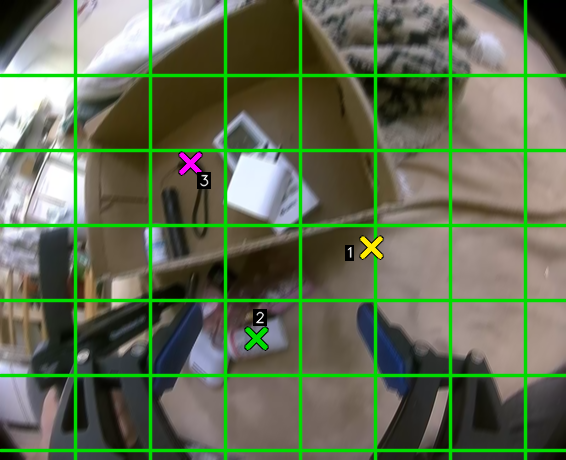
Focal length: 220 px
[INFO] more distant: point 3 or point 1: point 3
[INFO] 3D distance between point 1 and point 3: 21.9 centimeters
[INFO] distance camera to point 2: 15.9 centimeters
